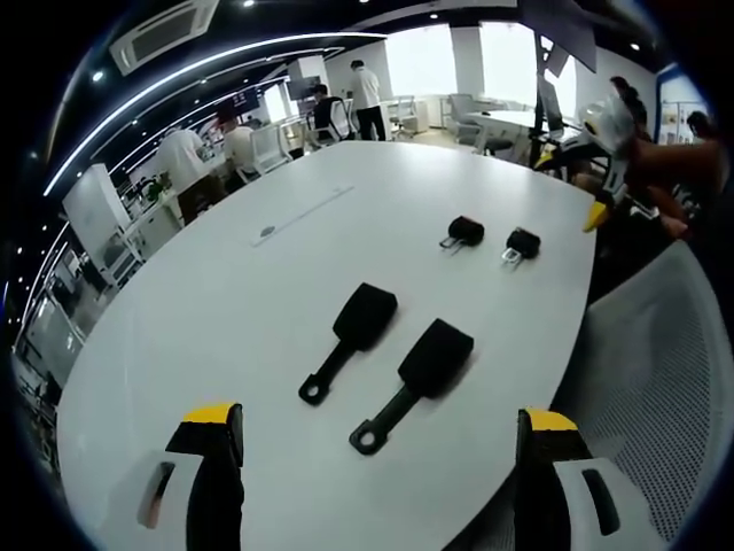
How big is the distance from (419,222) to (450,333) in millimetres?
254

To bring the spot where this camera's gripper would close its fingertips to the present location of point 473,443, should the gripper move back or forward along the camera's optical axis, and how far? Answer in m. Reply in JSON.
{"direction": "forward", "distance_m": 0.071}

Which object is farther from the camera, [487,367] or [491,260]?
[491,260]

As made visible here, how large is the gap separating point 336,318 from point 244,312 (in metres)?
0.17

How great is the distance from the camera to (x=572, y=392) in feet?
0.64

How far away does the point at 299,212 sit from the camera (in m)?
0.52

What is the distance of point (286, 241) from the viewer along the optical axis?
1.470ft

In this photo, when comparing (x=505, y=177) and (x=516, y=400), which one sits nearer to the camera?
(x=516, y=400)

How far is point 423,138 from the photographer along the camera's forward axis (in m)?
3.32

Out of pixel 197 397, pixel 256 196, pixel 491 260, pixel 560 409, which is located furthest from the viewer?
pixel 256 196

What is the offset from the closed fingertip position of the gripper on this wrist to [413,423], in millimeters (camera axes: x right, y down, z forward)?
(30, 68, 96)

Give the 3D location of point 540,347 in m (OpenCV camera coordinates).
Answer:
(0.192, 0.064, 0.237)

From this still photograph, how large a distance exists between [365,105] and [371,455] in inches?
118.31

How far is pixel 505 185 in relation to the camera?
50.4 centimetres

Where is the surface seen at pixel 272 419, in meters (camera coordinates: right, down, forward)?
(-0.118, 0.141, 0.227)

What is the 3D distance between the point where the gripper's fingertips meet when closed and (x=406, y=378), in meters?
0.12

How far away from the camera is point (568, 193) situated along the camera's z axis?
470mm

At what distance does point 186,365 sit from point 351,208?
438 millimetres

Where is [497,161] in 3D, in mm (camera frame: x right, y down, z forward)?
(375, -416, 623)

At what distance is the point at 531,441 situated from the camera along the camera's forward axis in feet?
0.22

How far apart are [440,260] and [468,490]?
11.91 inches

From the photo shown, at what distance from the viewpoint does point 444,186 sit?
51.6 centimetres

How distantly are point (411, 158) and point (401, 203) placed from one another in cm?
30.7

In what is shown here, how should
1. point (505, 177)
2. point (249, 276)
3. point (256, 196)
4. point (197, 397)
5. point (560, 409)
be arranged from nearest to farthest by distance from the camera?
point (560, 409)
point (197, 397)
point (249, 276)
point (505, 177)
point (256, 196)

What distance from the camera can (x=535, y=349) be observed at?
237mm

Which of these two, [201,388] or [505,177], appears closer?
[201,388]

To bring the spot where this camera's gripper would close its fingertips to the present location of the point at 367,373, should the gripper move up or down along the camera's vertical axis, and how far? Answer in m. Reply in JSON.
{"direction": "down", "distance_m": 0.029}
